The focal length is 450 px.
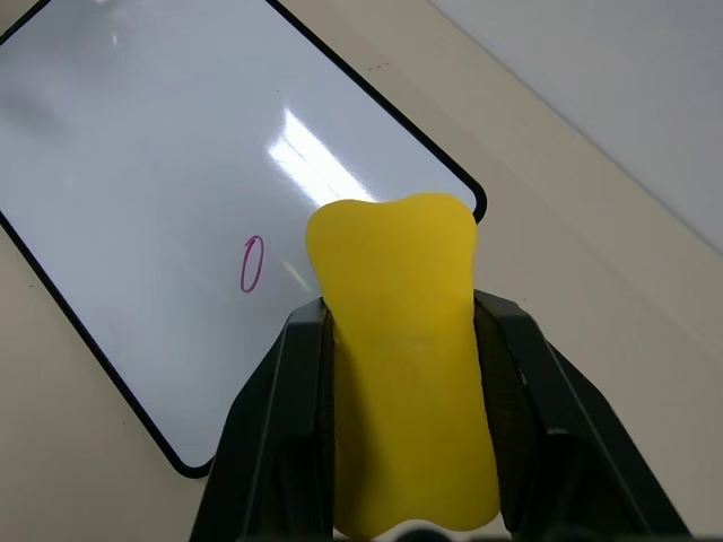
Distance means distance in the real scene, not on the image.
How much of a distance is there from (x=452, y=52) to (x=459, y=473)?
0.763 ft

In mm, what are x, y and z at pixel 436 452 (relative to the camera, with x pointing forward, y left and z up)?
(80, -15, -33)

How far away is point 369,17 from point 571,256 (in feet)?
0.56

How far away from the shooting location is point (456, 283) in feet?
0.30

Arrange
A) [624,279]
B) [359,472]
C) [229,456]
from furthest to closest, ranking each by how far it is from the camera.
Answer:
1. [624,279]
2. [359,472]
3. [229,456]

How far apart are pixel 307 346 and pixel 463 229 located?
4.2cm

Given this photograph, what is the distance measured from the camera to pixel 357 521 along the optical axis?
80 millimetres

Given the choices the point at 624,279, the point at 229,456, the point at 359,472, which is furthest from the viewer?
the point at 624,279

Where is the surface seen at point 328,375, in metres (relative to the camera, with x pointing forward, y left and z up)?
(0.075, 0.005, -0.018)

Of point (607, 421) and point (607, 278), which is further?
point (607, 278)

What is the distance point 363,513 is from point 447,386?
27 mm

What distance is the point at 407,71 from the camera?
24.3cm

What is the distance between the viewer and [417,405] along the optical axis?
0.08 metres

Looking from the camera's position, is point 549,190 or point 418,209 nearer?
point 418,209

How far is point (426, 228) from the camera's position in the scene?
9.3cm

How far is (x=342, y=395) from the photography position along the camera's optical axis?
8.6 cm

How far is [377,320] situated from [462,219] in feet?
0.09

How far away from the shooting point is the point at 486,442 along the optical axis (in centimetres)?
8.0

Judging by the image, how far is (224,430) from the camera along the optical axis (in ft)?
0.20

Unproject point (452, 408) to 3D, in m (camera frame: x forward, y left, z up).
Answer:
(0.082, -0.018, -0.026)

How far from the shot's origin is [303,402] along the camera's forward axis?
64 millimetres

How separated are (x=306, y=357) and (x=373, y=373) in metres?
0.02
